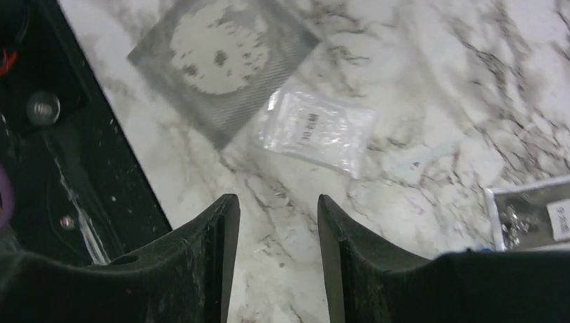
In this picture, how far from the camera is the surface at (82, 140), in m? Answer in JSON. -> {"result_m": 0.271}
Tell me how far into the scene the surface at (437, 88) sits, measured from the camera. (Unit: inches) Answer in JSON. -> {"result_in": 10.0}
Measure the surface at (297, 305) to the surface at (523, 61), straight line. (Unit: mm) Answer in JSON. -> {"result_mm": 279}
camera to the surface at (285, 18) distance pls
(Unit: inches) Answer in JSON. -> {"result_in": 10.4}
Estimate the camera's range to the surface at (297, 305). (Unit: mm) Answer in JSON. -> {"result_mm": 256}
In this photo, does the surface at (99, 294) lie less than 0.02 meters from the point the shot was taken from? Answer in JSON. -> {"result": false}
